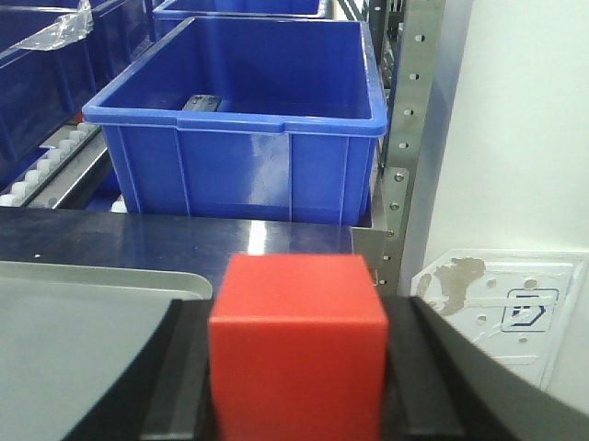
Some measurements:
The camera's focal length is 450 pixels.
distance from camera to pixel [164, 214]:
60 centimeters
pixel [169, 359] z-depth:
9 centimeters
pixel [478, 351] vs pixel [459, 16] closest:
pixel [478, 351]
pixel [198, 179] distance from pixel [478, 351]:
51 centimeters
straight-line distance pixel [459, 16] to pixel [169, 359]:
72 centimeters
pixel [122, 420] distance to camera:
7 centimeters
